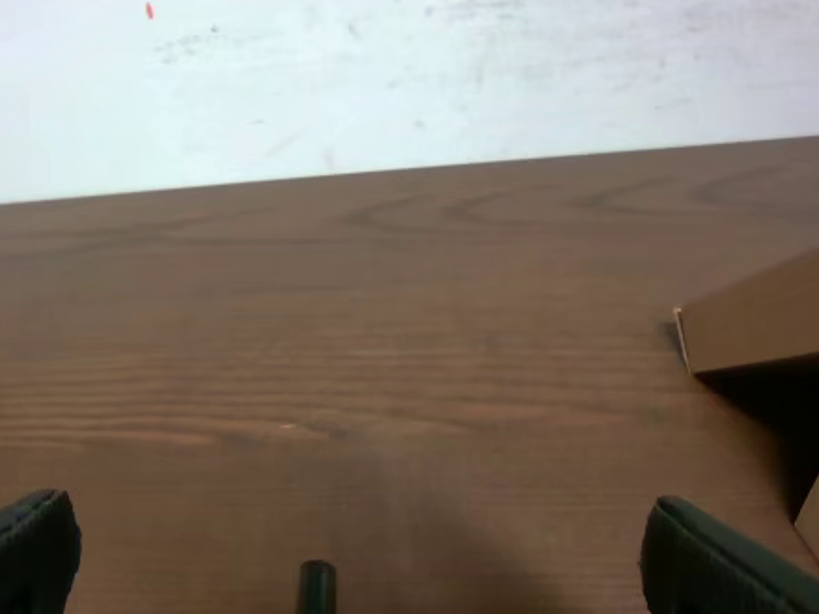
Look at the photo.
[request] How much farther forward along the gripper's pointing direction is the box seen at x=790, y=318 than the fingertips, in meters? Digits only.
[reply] 0.146
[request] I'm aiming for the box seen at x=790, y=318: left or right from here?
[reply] right
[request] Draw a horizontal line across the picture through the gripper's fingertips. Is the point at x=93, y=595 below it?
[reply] yes
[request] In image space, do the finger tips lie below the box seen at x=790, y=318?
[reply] yes
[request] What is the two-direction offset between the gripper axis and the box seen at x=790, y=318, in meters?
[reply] right 0.176, down 0.036
